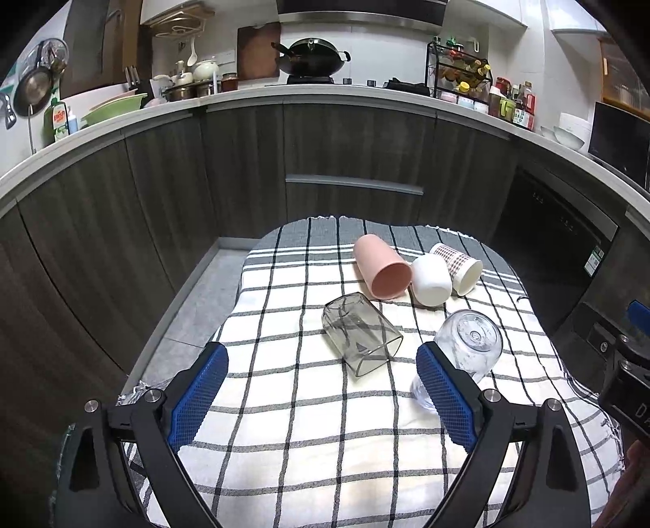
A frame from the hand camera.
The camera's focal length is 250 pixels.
**Judge whether the white cup at pixel (431,280) lies more than 83 cm away from the camera. Answer yes or no.**
no

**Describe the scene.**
Several cups lie on a table covered with a checked cloth, in front of a gripper. Behind it, a curved kitchen counter with dark wood-look cabinets holds a pan, bottles and other kitchen items.

**how much farther is the small table at pixel (278,332) compared to the grey square cup at pixel (360,333)
(Unit: cm)**
Estimated 6 cm.

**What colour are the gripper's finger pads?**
Dark blue

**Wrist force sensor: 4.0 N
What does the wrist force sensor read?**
The wrist force sensor reads 4.0 N.

**In terms of distance to the camera, which is greater: the patterned paper cup at pixel (459,264) or pixel (337,431)?**
It would be the patterned paper cup at pixel (459,264).

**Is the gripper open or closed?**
The gripper is open.

